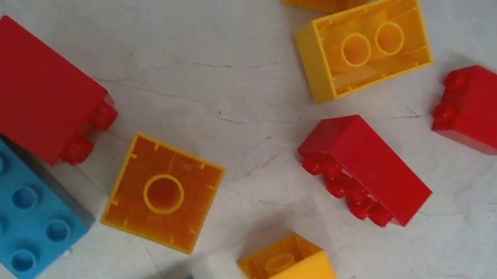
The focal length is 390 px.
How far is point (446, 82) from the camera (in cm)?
18.5
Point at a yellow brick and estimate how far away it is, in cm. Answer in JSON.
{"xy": [352, 49], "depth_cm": 15.9}
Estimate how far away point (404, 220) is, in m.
0.159
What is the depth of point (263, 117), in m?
0.174
